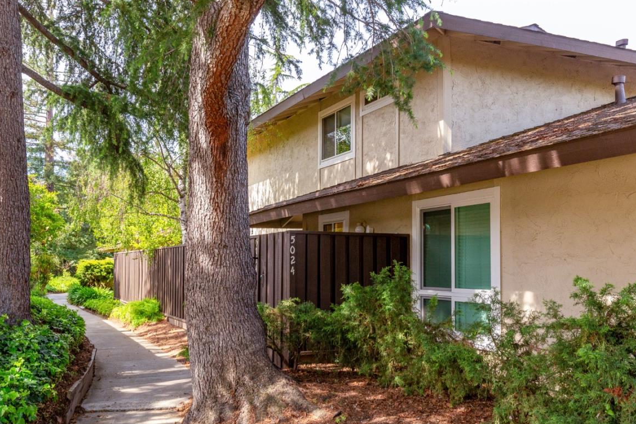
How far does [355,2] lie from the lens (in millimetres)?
7499

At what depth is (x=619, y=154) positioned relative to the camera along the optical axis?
5.04m

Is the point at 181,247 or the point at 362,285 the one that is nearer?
the point at 362,285

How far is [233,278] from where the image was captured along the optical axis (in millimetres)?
6040

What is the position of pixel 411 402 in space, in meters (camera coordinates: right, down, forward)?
(1.04, 2.14, 6.04)

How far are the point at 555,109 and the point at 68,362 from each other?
9.06 meters

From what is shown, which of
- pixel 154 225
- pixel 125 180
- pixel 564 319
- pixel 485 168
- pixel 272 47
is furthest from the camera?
pixel 154 225

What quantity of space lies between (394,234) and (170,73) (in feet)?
15.0

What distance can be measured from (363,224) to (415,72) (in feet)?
12.5

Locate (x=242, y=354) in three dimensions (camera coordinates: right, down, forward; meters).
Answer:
(-0.83, 1.58, 5.86)

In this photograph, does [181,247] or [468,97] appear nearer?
[468,97]

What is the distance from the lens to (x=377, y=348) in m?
6.66

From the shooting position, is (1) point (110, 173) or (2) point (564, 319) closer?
(2) point (564, 319)

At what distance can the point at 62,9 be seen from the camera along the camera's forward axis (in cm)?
1042

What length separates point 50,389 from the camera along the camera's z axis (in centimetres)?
567

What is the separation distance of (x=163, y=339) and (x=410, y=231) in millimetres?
6915

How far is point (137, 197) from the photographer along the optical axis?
40.2ft

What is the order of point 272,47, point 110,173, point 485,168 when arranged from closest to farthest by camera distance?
point 485,168 < point 272,47 < point 110,173

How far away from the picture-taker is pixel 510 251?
7.37 m

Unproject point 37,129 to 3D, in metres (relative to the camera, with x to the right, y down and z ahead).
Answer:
(-17.82, -5.26, 33.15)

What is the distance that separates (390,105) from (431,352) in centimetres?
578

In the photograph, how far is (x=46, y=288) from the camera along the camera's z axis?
2583cm

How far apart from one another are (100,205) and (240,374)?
1553cm
